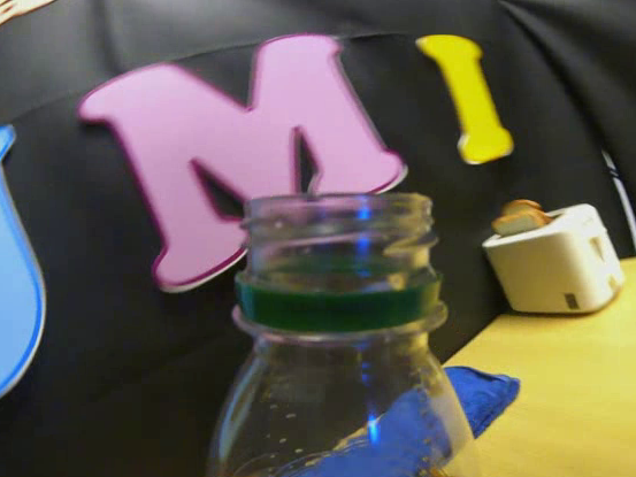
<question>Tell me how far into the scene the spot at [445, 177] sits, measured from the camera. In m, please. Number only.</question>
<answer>0.543</answer>
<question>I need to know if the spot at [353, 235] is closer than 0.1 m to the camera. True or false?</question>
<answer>true</answer>
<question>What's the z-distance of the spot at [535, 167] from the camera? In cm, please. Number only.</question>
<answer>57.2</answer>
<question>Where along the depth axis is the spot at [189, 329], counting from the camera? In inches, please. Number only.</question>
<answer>14.8</answer>
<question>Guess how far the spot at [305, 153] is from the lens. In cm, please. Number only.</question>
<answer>44.8</answer>
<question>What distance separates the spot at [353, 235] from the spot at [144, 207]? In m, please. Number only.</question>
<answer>0.369</answer>
